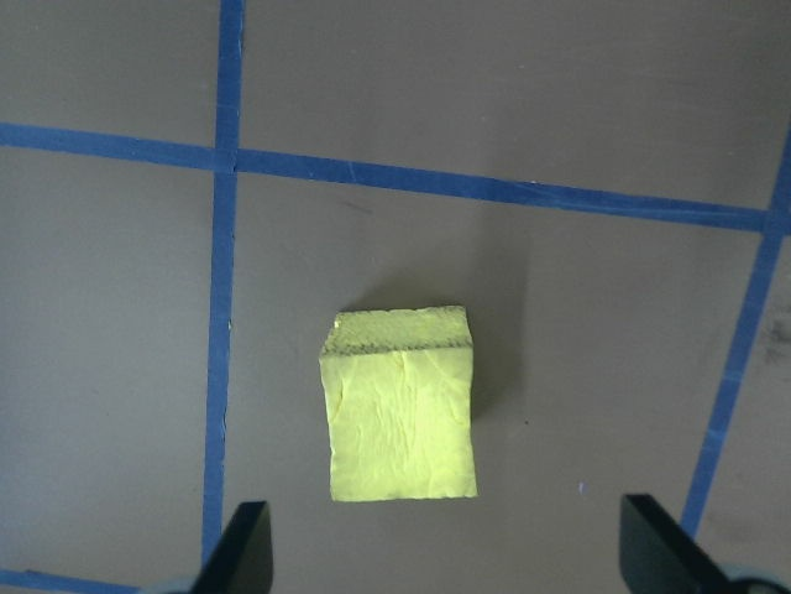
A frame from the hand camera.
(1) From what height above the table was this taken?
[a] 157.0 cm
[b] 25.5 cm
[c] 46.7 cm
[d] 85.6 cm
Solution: [b] 25.5 cm
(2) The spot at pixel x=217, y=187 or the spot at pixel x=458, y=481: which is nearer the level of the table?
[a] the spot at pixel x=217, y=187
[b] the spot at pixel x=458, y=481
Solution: [a] the spot at pixel x=217, y=187
